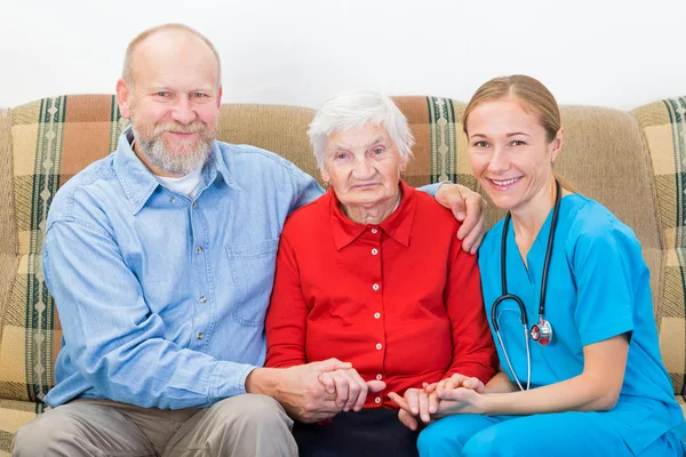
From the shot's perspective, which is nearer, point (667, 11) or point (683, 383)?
point (683, 383)

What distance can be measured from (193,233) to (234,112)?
21.4 inches

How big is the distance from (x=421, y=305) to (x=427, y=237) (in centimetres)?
18

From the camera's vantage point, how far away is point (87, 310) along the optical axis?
1.95 meters

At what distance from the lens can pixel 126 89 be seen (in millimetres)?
2189

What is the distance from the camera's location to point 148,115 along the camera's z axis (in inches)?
83.7

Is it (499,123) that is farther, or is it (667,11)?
(667,11)

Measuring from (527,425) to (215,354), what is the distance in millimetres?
805

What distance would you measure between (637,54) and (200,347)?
185 cm

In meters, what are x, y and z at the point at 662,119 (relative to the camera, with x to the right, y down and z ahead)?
(0.97, -0.33, 2.54)

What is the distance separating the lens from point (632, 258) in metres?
1.86

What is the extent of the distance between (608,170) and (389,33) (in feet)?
2.93

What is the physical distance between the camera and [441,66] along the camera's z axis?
2900 millimetres

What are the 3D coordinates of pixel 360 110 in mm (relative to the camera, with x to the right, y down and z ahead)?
(44, -295, 2076)

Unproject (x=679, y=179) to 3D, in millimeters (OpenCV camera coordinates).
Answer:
(996, -144, 2467)

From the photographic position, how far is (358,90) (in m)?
2.12

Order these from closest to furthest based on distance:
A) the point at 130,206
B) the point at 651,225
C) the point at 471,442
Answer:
the point at 471,442 < the point at 130,206 < the point at 651,225

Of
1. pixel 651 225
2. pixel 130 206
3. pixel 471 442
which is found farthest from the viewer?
pixel 651 225

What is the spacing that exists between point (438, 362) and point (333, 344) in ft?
0.88

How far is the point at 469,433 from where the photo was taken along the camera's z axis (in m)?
1.82

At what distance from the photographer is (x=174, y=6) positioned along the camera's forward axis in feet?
9.29

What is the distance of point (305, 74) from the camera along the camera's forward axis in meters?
2.87
